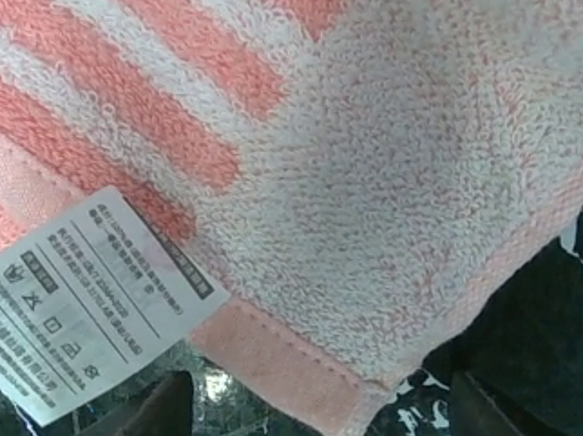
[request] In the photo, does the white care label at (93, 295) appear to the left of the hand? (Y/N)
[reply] Y
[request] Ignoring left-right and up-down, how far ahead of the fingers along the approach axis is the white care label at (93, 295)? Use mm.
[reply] 6 millimeters
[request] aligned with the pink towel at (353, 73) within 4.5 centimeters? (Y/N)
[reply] N
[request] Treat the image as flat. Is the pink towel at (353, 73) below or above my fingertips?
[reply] above
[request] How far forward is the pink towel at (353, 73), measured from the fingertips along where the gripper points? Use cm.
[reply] 2.5 centimeters
